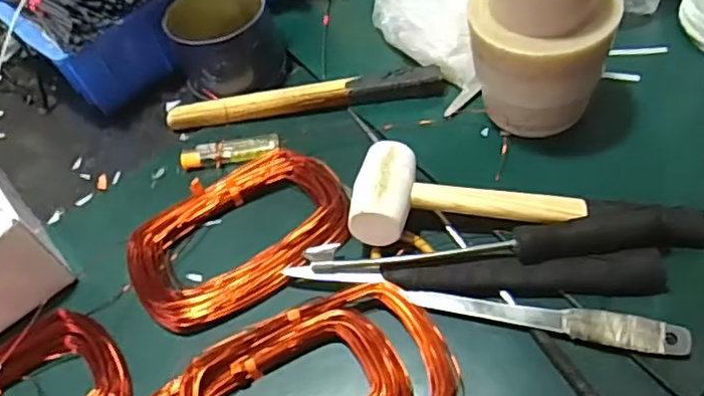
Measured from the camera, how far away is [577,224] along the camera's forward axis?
44.0 centimetres

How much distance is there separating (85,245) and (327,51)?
296mm

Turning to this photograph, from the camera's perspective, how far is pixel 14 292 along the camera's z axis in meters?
0.489

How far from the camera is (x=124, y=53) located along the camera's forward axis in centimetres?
62.0

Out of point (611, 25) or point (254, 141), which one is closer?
point (611, 25)

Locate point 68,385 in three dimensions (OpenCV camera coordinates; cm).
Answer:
(-20.3, 13.6, 46.1)

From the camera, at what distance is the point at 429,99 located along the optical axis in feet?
1.877

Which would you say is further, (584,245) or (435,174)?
(435,174)

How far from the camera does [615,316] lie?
0.417 meters

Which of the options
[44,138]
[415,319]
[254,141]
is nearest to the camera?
[415,319]

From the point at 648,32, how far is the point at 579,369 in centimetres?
40.0

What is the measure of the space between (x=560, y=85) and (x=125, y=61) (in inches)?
15.97

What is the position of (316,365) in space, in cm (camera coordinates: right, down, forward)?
(-2.4, 11.9, 44.7)

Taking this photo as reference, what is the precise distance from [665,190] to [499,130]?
0.143 metres

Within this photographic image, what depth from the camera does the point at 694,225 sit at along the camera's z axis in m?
0.442

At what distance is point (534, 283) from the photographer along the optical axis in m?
0.442

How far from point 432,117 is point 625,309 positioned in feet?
0.776

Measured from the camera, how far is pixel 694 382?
39.3cm

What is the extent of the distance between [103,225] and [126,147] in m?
0.093

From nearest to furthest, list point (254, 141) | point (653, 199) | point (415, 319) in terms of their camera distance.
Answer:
point (415, 319) < point (653, 199) < point (254, 141)

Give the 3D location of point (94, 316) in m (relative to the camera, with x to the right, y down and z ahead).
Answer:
(-0.201, 0.094, 0.505)

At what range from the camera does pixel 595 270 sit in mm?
436

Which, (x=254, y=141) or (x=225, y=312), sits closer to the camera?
(x=225, y=312)
